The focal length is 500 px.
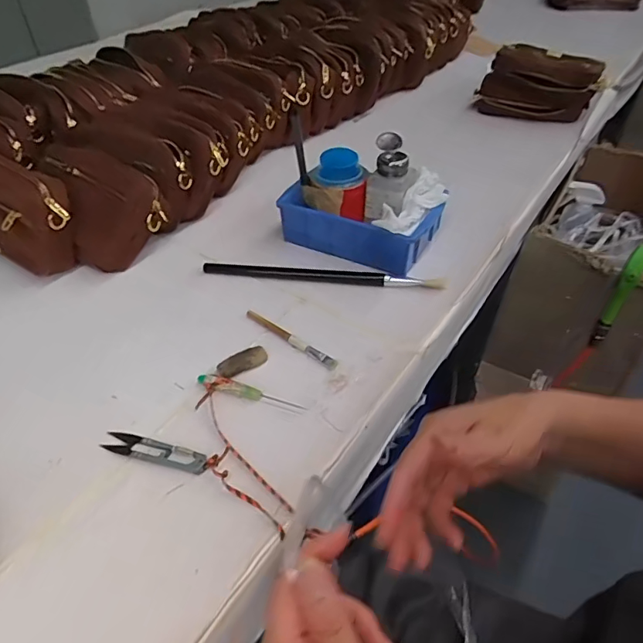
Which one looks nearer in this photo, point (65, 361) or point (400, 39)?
point (65, 361)

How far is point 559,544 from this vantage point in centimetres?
89.9

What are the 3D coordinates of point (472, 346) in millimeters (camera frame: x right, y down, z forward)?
(315, 52, 1039)

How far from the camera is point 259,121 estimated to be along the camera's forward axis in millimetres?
843

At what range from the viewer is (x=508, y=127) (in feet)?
3.449

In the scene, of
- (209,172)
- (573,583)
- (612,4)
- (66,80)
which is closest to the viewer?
(209,172)

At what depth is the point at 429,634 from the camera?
48.6cm

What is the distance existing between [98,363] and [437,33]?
106.7 centimetres

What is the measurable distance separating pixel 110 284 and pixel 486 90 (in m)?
0.857

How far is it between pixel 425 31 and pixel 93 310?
3.072 ft

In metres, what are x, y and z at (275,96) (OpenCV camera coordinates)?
(-0.080, -0.392, 0.865)

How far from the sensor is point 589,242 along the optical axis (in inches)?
39.37

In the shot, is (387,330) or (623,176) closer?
(387,330)

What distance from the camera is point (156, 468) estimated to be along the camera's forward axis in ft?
1.428

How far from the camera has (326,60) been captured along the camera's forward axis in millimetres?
928

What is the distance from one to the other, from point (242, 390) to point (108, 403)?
133mm

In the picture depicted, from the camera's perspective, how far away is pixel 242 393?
488mm

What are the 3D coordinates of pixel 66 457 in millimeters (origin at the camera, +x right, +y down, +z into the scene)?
(-231, 123, 451)

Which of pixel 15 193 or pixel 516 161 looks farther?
pixel 516 161

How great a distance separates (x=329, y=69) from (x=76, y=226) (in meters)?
0.551

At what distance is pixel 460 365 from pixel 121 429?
2.536 ft

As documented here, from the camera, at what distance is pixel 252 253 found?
65.7 cm

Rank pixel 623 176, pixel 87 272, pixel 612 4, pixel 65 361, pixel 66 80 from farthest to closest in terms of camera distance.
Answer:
pixel 612 4 → pixel 623 176 → pixel 66 80 → pixel 87 272 → pixel 65 361
